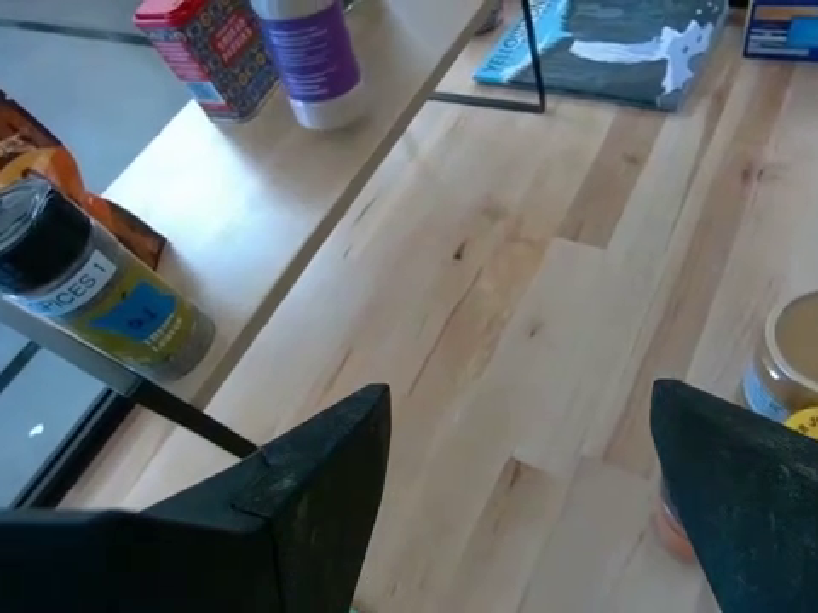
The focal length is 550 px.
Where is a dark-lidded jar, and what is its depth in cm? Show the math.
Position in the image: (34, 246)
Edges: (60, 324), (117, 242)
Apparent span = sqrt((117 - 60)^2 + (324 - 242)^2) = 100 px
Physical span: about 4.0 cm
Distance from the camera = focal length * physical span / apparent span = 550 * 4.0 / 100 = 22.0 cm
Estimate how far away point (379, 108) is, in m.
0.362
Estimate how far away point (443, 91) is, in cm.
59.9
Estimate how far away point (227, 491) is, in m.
0.066
